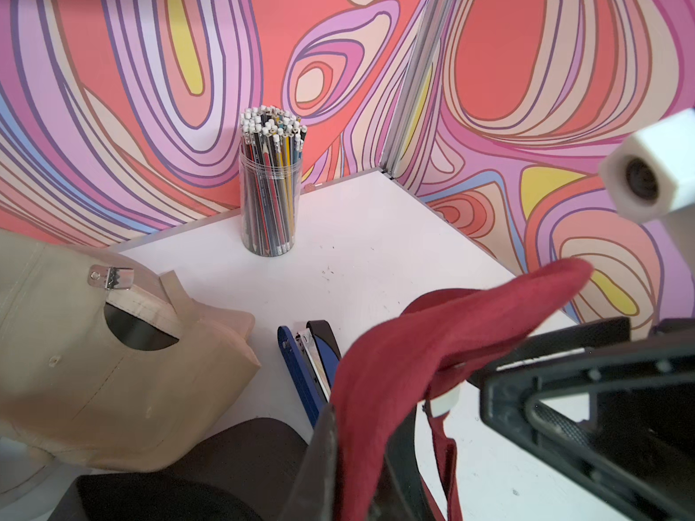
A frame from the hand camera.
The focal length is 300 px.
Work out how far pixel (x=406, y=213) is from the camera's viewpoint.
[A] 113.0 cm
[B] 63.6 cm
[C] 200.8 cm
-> B
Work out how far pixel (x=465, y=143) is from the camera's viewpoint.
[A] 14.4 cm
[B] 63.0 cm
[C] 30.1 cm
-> B
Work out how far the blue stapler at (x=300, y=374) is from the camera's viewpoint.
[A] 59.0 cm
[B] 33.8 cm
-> B
